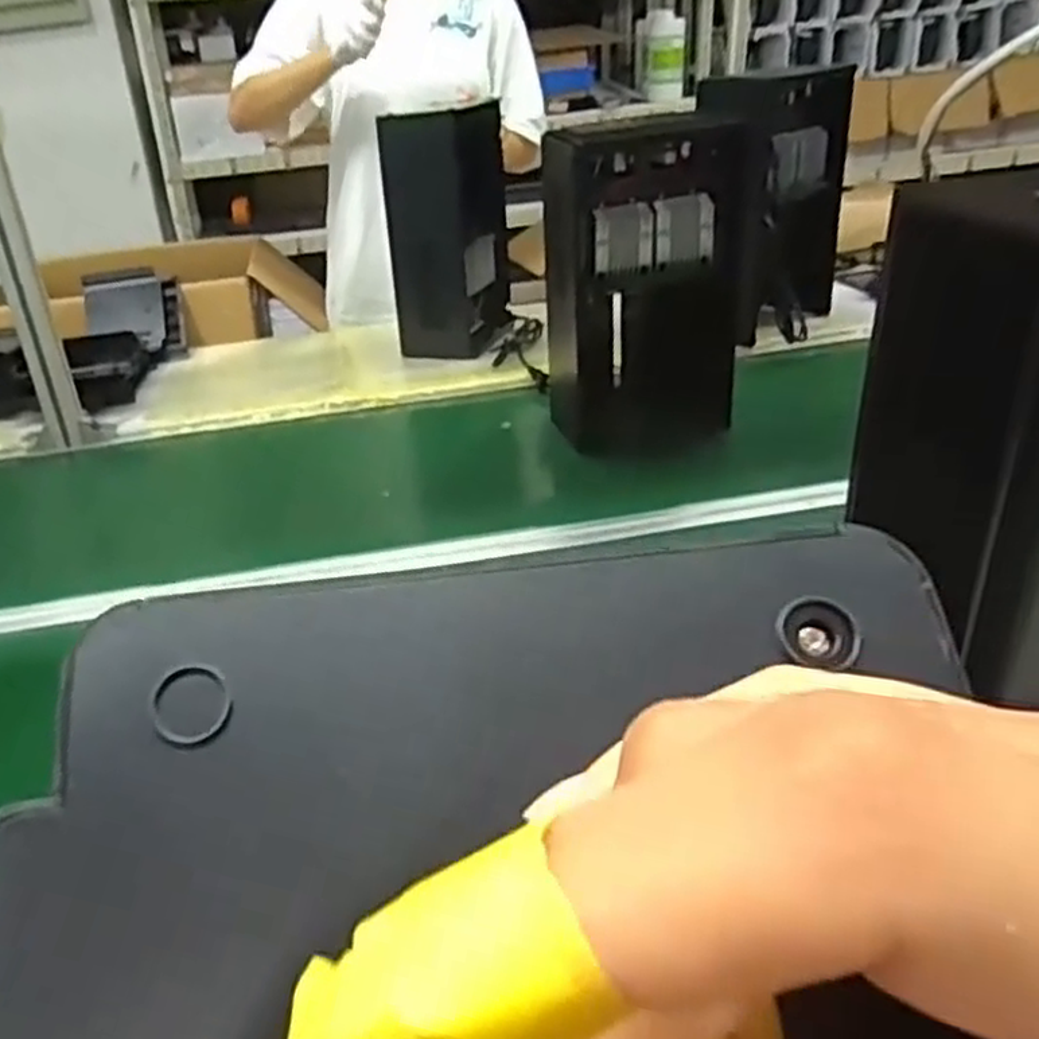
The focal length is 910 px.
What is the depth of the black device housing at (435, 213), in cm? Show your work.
Edge pixels: (436, 111), (462, 360)
Physical span ≈ 39.1 cm
Span in pixels = √((462 - 436)² + (360 - 111)²) = 250 px
Depth = focal length × physical span / span in pixels = 910 × 39.1 / 250 = 142.3 cm
